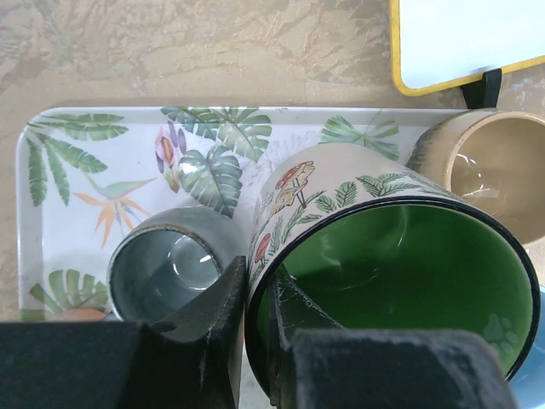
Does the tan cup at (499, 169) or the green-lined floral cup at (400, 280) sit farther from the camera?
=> The tan cup is farther.
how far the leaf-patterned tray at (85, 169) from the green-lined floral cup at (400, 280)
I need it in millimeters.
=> I'd say 286 mm.
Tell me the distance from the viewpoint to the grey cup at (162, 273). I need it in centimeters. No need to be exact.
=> Estimated at 28 cm.
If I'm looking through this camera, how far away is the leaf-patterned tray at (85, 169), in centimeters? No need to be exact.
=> Maybe 31 cm.
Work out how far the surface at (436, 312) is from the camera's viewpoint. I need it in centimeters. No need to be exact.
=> It's 15 cm away.
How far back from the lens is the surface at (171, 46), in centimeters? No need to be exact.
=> I'd say 30 cm.
